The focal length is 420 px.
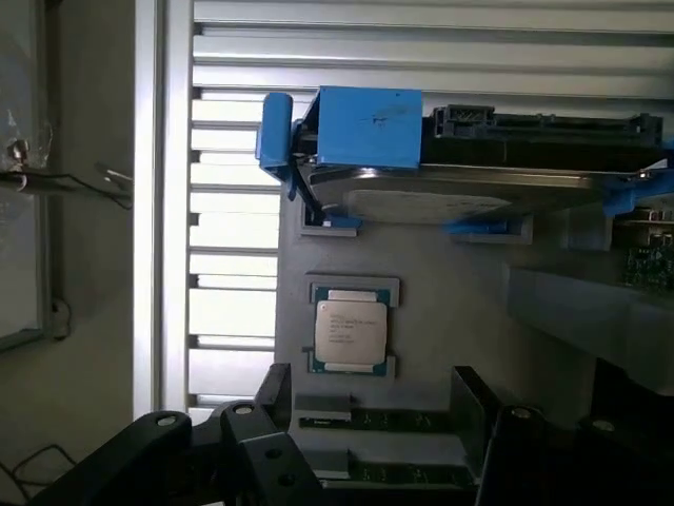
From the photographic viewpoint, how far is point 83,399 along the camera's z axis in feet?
3.673

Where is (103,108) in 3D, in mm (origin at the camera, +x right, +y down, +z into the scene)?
(-600, -387, 1060)

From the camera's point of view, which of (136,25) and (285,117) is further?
(136,25)

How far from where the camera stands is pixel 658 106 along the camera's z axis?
10.14 inches

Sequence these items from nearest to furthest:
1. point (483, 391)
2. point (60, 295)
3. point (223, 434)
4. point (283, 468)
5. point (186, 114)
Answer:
point (283, 468)
point (223, 434)
point (483, 391)
point (186, 114)
point (60, 295)

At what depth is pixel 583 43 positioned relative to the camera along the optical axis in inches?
10.07

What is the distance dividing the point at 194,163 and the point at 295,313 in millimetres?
116

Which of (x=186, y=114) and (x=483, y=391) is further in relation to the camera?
(x=186, y=114)

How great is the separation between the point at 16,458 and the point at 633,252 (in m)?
1.504

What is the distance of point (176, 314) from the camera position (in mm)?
271

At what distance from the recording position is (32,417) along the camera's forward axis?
1.130 meters

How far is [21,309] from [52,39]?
69.1cm

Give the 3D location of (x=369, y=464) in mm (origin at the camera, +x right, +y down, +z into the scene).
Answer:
(21, 132, 265)

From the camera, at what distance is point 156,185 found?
266 millimetres

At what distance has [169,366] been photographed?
27.3 cm

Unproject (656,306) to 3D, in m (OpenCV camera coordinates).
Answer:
(0.099, 0.015, 0.126)

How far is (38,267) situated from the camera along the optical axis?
1.019 m

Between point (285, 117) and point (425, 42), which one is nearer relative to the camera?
point (285, 117)

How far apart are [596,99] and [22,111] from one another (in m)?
1.143

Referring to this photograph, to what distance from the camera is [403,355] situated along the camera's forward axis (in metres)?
0.261

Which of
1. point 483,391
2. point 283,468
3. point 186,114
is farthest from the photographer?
point 186,114

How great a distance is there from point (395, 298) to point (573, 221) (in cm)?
11.7
